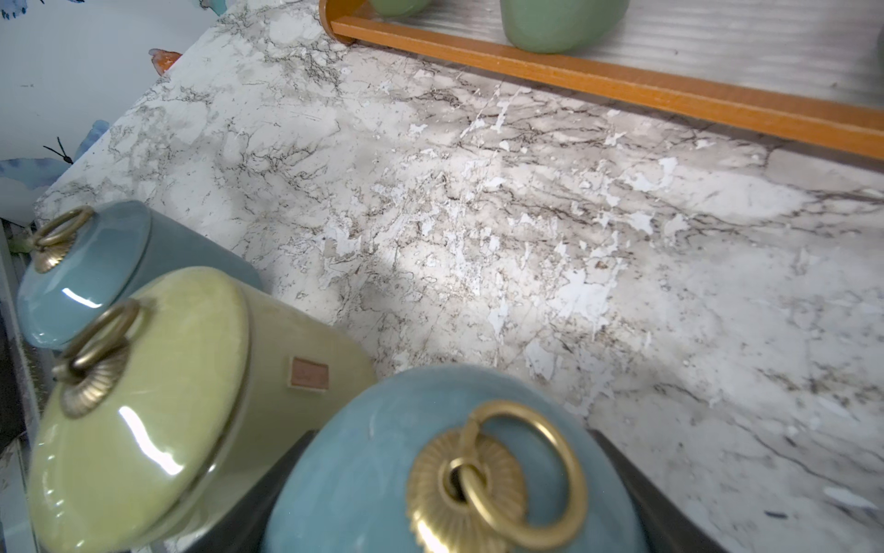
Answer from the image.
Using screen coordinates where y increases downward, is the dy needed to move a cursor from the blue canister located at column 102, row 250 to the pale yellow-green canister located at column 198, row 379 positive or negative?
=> positive
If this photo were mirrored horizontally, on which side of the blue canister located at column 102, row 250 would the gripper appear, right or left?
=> left
